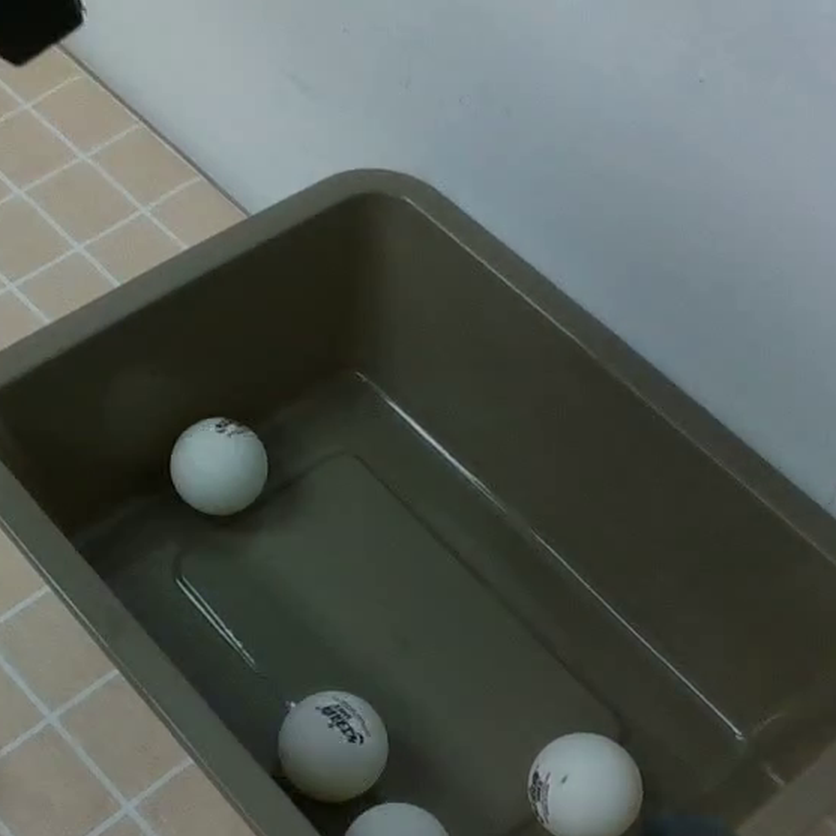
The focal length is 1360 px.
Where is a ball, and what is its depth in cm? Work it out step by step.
Position in the image: (586, 781)
Endpoints: (529, 789), (641, 789)
Size in the image = 641 - 529 = 112 px
True size ~ 3.9 cm
Depth = focal length * true size / size in the image = 1360 * 3.9 / 112 = 47.4 cm
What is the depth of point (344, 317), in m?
0.592
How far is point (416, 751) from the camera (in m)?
0.515
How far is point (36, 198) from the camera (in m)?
0.666
